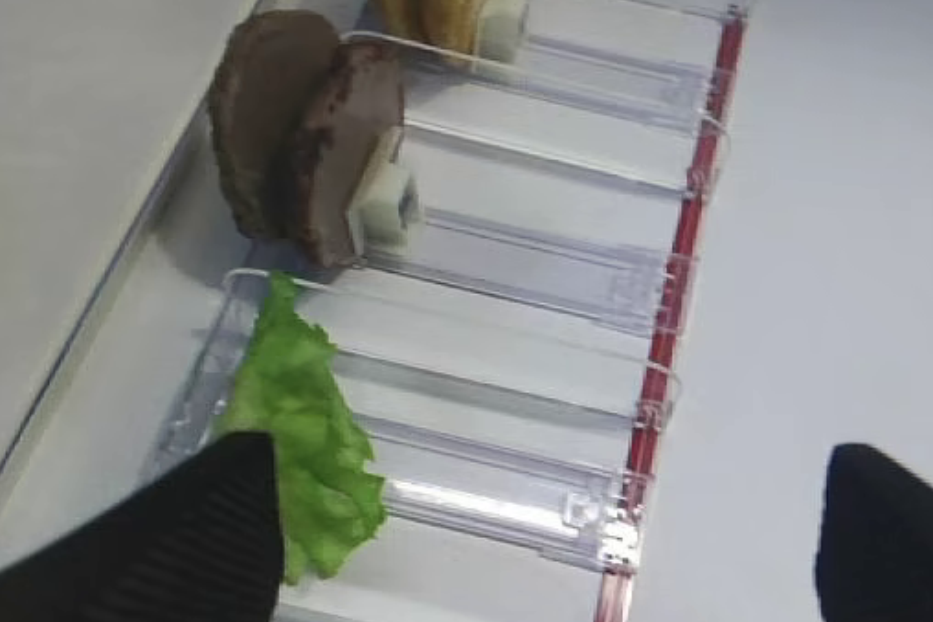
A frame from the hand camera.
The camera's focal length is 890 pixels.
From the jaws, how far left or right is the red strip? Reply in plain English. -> Roughly 3.3 cm right for the red strip.
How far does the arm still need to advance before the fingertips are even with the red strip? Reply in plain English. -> 20.8 cm from the fingertips.
